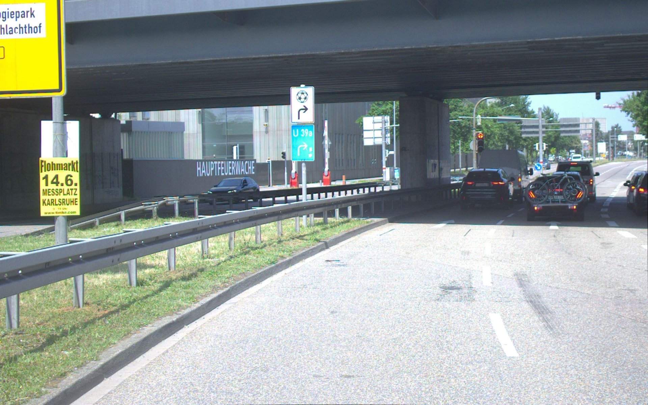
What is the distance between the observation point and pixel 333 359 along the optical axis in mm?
9973

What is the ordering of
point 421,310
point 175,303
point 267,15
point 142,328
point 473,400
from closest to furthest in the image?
point 473,400 < point 142,328 < point 175,303 < point 421,310 < point 267,15

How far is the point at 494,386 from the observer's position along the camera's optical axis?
8.93 m

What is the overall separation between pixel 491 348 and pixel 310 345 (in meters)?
1.68

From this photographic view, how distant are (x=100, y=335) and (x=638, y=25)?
2359 cm

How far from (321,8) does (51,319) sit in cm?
2381

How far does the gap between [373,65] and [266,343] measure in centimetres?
2745

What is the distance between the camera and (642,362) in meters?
10.1

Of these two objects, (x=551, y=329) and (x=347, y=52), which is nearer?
(x=551, y=329)

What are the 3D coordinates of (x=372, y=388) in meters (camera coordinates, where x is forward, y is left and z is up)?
(8.84, -0.39, -1.45)

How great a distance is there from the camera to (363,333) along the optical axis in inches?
453

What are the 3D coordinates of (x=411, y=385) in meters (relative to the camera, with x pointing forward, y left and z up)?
(8.81, -0.68, -1.42)

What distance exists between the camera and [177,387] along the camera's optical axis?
8599 mm

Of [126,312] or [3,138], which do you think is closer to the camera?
[126,312]

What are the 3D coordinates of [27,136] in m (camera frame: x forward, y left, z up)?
(55.85, 14.24, 2.96)

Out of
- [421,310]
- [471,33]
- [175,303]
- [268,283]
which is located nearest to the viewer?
[175,303]

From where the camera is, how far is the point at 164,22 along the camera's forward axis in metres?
36.2

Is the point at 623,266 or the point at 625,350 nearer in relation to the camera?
the point at 625,350

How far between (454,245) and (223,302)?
12155 mm

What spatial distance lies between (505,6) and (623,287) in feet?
55.1

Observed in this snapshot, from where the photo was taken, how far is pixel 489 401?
8.15 metres

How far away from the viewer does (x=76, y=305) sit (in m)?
12.3

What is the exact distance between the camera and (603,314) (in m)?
13.5
